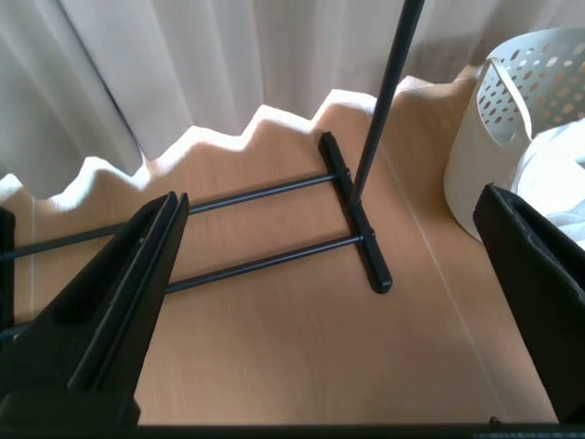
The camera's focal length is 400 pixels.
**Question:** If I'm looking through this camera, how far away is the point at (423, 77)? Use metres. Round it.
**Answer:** 1.04 m.

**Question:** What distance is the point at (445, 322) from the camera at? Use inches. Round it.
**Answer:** 31 in.

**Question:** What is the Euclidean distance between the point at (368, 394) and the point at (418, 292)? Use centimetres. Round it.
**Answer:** 23 cm.

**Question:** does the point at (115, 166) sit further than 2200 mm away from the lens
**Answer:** No.

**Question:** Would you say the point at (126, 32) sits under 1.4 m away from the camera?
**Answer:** Yes.

